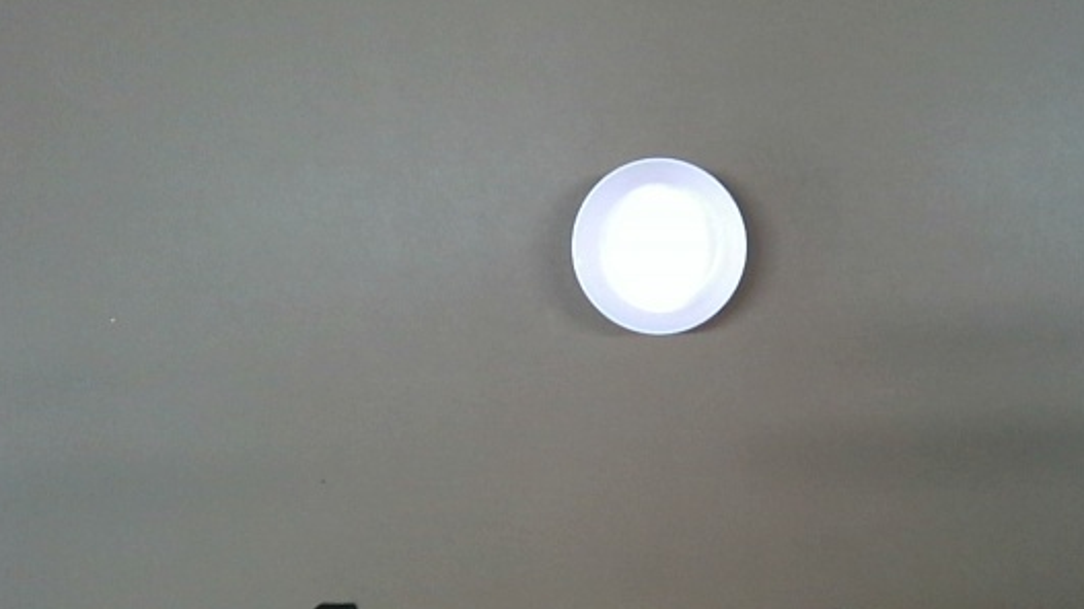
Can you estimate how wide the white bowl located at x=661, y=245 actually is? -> 124 mm
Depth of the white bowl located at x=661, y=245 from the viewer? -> 582 mm
